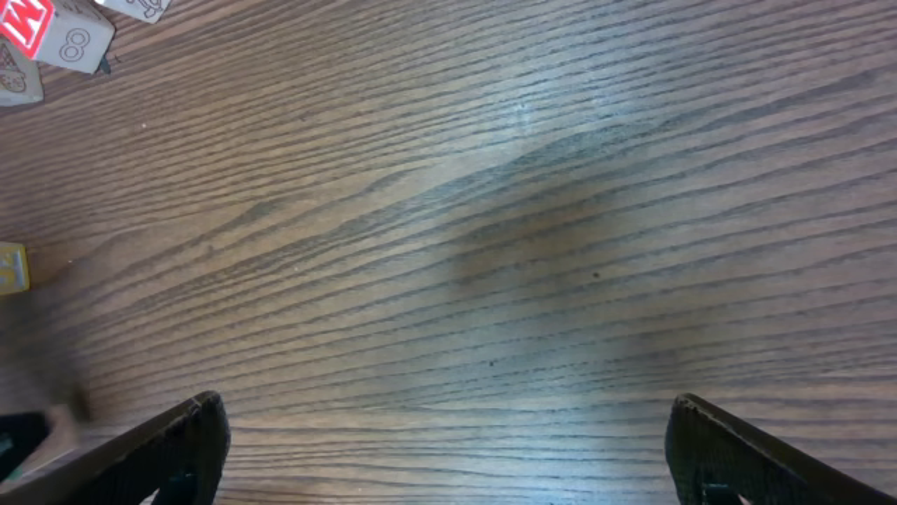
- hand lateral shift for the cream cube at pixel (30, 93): Left: 23.7cm.
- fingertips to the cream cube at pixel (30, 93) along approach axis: 19.6cm.
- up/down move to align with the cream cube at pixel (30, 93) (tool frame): Up: 4.6cm.
